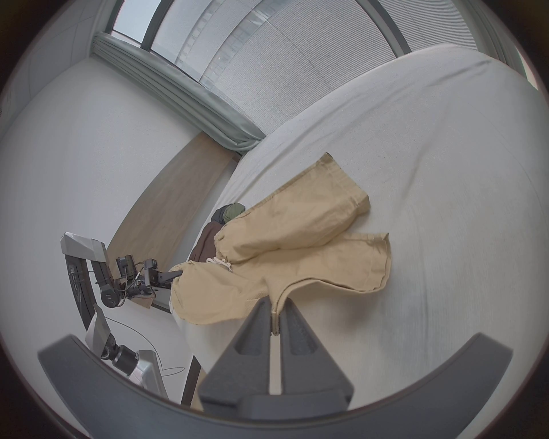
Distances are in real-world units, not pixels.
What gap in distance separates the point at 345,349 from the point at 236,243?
331 millimetres

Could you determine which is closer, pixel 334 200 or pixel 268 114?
pixel 334 200

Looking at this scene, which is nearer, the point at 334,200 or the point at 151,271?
the point at 334,200

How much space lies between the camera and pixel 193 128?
1.161 meters

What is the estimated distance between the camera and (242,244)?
1.164 feet

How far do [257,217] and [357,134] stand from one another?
1.240 ft

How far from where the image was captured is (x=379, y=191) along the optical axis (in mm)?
217

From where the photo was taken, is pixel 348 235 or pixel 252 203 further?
pixel 252 203

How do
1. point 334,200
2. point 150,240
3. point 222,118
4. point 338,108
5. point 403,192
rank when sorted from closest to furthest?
point 403,192
point 334,200
point 338,108
point 150,240
point 222,118

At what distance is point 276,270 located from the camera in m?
0.294

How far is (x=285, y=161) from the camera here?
0.561 metres

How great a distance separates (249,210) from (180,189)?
76.9 cm

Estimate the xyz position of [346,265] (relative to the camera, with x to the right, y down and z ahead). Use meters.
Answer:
(0.107, 0.067, 0.202)

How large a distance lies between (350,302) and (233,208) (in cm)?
51.7

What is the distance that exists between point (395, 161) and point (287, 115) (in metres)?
1.176

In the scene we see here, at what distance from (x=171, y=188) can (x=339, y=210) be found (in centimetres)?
111.0

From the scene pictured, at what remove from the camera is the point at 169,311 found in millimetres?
718

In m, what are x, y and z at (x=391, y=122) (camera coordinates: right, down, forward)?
(0.285, -0.238, 0.261)

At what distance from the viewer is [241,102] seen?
107.2 centimetres

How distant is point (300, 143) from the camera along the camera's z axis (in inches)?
22.01

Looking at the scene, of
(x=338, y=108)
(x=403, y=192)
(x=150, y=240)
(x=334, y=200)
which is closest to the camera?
(x=403, y=192)

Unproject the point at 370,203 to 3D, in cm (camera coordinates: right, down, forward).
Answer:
(16.0, -2.7, 22.0)

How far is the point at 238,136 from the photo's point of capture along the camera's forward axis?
3.954ft
